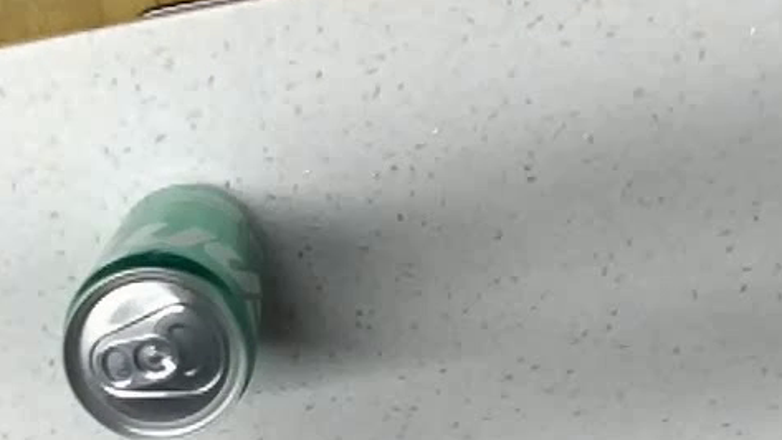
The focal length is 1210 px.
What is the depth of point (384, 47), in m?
0.418
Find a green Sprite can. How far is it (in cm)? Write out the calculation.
Pixel: (162, 326)
Endpoints: (70, 310), (260, 310)
Size in pixels = 260 - 70 = 190 px
Physical size ≈ 5.5 cm
Distance from the camera = focal length · physical size / size in pixels = 1210 · 5.5 / 190 = 35.0 cm
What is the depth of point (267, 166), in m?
0.432
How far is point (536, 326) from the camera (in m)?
0.452
